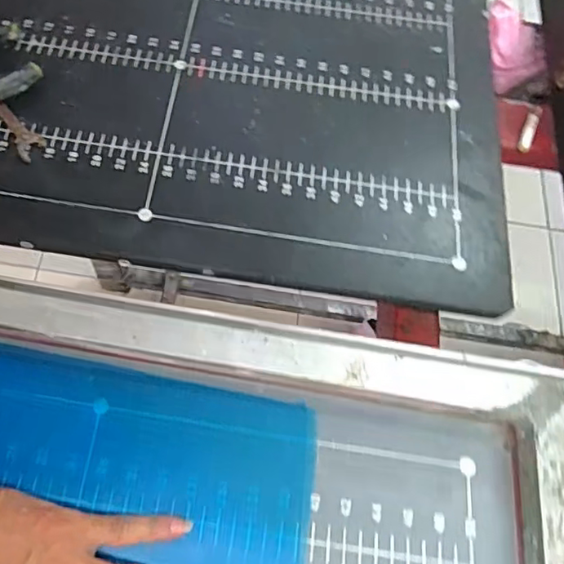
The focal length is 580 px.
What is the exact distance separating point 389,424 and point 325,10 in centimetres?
40.1

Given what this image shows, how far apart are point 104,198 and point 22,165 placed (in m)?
0.08

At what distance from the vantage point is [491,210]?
515 mm

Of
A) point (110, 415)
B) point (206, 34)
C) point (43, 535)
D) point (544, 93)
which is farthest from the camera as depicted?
point (544, 93)

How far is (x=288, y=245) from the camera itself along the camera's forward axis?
1.510 feet

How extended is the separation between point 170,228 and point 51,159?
0.401 feet

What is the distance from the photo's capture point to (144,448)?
1.270 feet

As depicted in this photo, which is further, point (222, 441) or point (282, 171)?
point (282, 171)

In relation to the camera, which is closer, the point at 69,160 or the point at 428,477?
the point at 428,477

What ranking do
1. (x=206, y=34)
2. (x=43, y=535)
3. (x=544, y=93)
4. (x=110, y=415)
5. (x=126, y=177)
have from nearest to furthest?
(x=43, y=535) → (x=110, y=415) → (x=126, y=177) → (x=206, y=34) → (x=544, y=93)

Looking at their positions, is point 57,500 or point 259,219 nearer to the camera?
point 57,500

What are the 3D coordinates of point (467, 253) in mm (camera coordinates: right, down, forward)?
(143, -24, 475)

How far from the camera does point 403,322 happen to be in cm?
49.7

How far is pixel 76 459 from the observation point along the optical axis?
376 millimetres

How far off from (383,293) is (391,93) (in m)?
0.20

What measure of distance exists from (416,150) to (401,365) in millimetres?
204

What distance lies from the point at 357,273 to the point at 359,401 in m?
0.10

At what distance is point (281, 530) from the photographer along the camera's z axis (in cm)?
38.1

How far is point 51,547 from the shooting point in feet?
1.09

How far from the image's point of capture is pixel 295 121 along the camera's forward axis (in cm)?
50.6

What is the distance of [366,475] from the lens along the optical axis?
0.40m

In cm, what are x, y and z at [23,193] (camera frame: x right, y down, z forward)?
(-20.9, -7.2, 44.2)

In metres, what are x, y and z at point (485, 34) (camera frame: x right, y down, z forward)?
(0.197, -0.245, 0.578)
